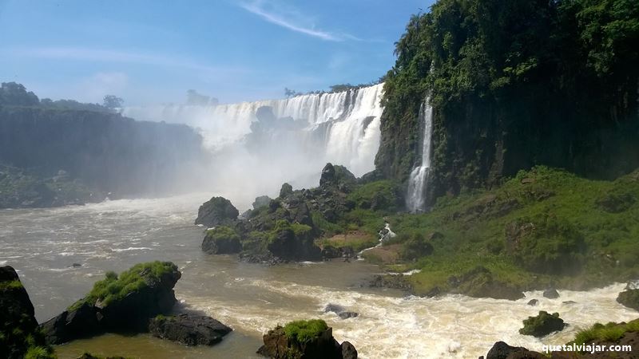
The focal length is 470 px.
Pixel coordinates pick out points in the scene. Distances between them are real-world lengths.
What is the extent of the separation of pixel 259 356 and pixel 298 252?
1540cm

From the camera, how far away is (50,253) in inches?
1411

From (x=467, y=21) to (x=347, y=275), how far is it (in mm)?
22618

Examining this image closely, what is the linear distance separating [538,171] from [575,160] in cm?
231

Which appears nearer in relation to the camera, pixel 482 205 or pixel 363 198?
pixel 482 205

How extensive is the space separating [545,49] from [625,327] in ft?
88.6

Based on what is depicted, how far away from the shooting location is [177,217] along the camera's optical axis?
2068 inches

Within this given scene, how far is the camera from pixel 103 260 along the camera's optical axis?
33438 mm

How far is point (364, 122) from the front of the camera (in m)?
55.6

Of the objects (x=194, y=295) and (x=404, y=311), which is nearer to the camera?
(x=404, y=311)

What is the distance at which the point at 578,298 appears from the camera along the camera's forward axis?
20.4 meters

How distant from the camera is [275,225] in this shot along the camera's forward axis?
35.9m

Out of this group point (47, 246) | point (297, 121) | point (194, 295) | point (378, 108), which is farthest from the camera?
point (297, 121)

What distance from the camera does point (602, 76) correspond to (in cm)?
2967

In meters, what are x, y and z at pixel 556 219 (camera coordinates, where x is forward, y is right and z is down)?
(24.41, 12.21, 2.08)

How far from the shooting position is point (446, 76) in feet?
129

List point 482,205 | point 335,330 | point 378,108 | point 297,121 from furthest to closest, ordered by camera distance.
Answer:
point 297,121 → point 378,108 → point 482,205 → point 335,330

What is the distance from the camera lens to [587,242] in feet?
77.3

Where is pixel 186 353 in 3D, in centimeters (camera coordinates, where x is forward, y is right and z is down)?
(1788, -502, 659)

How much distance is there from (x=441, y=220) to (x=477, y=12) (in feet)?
50.0

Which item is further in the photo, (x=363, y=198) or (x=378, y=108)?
(x=378, y=108)

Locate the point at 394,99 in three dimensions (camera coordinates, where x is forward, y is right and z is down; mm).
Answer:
(46031, 7341, -7807)

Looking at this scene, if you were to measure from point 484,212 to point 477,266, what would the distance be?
8.03 m
